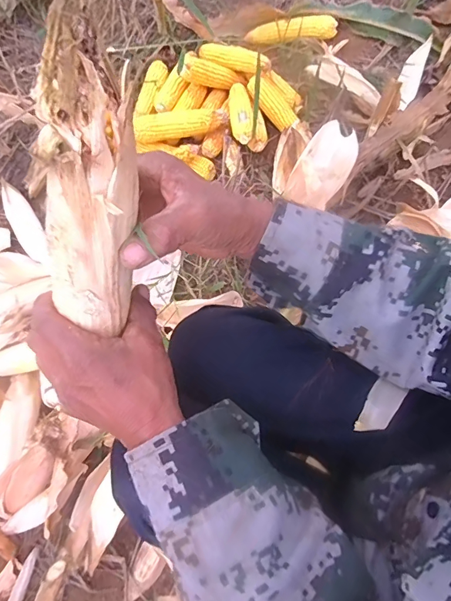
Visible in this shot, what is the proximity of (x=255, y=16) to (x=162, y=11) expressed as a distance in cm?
23.9

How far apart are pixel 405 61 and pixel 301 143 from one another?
1.463 ft

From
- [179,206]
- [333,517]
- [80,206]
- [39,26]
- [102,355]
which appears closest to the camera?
[80,206]

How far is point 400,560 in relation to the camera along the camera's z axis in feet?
1.314

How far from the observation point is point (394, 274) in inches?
14.32

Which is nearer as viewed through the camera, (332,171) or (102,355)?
(102,355)

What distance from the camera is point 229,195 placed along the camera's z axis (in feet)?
1.087

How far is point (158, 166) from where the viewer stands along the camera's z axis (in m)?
0.311

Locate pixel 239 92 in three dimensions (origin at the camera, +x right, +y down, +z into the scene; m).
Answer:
(0.034, -0.498, 1.003)

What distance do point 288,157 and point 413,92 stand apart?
1.591ft

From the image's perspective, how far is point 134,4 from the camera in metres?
1.154

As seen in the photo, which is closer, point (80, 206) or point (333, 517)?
point (80, 206)

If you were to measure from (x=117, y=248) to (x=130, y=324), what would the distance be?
0.094 m

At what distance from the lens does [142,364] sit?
1.096 feet

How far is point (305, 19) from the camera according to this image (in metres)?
1.063

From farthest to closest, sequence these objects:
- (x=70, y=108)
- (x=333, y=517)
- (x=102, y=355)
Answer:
(x=333, y=517)
(x=102, y=355)
(x=70, y=108)

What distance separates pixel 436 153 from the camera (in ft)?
3.310

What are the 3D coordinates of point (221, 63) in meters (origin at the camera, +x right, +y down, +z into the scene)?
(-0.011, -0.590, 1.041)

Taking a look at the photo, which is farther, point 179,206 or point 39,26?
point 39,26

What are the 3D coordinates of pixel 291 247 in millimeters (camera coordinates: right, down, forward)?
(55, -44, 349)

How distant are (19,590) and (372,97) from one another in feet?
4.084

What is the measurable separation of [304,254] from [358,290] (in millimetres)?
60

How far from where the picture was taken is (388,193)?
97.8 centimetres
